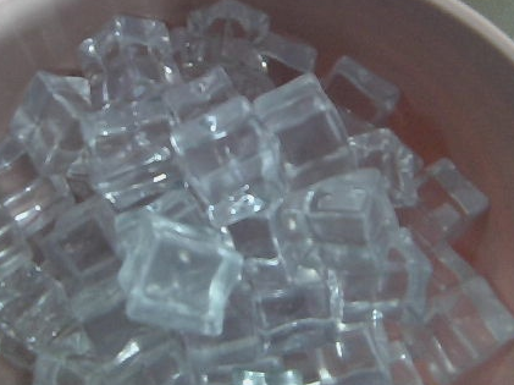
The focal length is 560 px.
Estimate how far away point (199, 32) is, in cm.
16.1
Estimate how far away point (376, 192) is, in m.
0.15
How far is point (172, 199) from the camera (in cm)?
15.4
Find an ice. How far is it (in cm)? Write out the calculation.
Position in the image: (227, 153)
Opposite edges: (208, 112), (257, 212)
Apparent size = √((257 - 208)² + (212 - 112)²) = 111 px
Real size ≈ 2.9 cm
Distance = focal length · real size / apparent size = 560 · 2.9 / 111 = 14.6 cm
